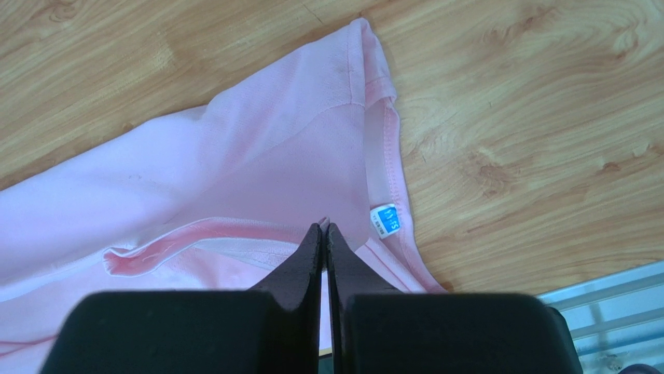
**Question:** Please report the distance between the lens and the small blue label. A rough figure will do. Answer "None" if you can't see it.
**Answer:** 0.27 m

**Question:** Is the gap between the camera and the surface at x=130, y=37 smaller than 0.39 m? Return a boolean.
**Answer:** true

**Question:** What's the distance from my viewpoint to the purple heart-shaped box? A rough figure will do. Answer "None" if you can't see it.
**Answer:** None

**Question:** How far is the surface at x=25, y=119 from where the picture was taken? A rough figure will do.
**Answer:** 0.29 m

